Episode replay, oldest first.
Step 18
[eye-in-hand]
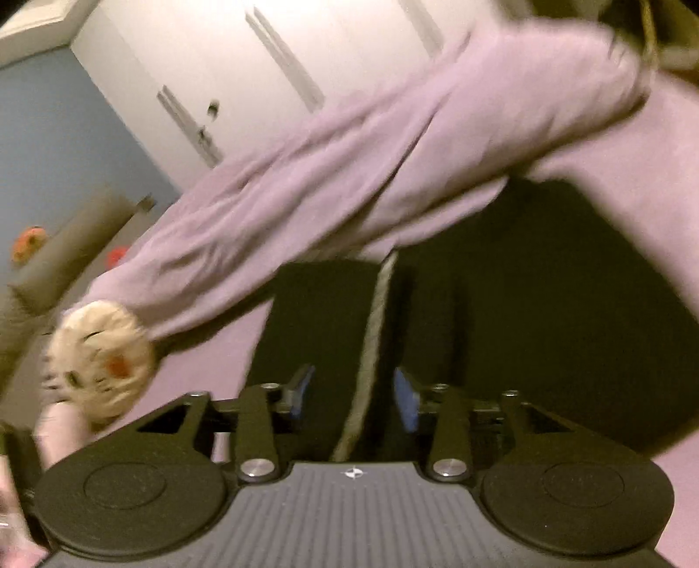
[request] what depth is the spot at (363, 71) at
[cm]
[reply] About 158.5 centimeters.
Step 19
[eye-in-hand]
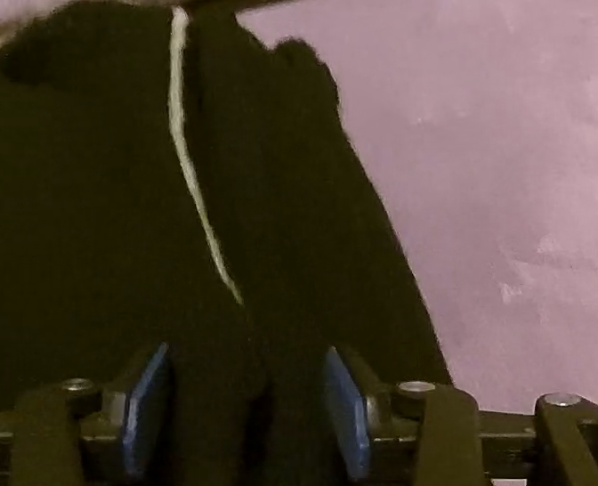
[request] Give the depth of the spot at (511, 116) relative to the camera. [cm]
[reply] About 32.1 centimeters.
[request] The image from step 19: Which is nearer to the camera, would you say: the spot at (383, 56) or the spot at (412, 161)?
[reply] The spot at (412, 161).
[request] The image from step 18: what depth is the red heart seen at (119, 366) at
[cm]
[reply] About 55.2 centimeters.
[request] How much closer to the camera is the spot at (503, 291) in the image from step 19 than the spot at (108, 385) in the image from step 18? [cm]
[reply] 29.7 centimeters.
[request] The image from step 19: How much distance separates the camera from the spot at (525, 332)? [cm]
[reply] About 23.6 centimeters.
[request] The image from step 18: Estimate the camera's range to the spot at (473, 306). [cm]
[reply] About 25.0 centimeters.
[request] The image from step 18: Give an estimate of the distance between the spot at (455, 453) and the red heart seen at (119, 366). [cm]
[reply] About 73.1 centimeters.
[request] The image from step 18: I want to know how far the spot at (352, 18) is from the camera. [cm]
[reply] About 134.9 centimeters.
